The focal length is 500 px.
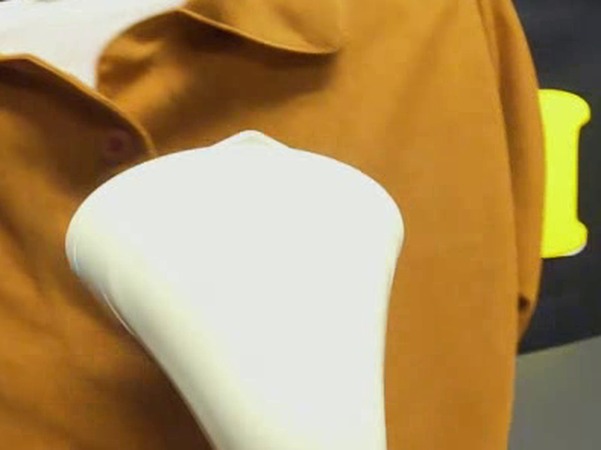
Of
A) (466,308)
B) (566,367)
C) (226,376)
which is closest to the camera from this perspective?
(226,376)

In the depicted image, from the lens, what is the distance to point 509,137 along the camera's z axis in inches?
9.21

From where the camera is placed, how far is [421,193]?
0.211 m

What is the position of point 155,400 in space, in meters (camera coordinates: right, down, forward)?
(-0.066, 0.089, 0.203)

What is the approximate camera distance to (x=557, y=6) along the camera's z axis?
0.671m

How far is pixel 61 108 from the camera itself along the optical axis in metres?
0.165

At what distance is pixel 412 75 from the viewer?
0.204m

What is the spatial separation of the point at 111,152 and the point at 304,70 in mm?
82

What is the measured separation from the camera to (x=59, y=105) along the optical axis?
165mm

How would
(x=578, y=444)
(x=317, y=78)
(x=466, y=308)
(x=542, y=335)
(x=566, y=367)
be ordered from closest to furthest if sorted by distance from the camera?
(x=317, y=78)
(x=466, y=308)
(x=578, y=444)
(x=566, y=367)
(x=542, y=335)

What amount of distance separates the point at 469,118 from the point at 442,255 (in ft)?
0.239

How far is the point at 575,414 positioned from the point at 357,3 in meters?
0.338

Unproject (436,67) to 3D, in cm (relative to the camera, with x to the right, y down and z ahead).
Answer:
(5.9, -8.2, 20.7)

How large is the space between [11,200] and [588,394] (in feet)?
1.312

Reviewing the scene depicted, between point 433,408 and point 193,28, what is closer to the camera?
point 193,28

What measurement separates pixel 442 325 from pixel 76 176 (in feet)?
0.580

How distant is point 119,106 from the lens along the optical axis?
0.169 metres

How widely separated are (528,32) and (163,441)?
78.8cm

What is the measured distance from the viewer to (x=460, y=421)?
0.234 m

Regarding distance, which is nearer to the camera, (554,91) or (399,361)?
(399,361)

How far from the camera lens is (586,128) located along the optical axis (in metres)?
0.745

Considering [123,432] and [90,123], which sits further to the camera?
[123,432]

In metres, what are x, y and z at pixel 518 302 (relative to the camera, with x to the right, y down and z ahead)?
(0.112, 0.044, 0.236)
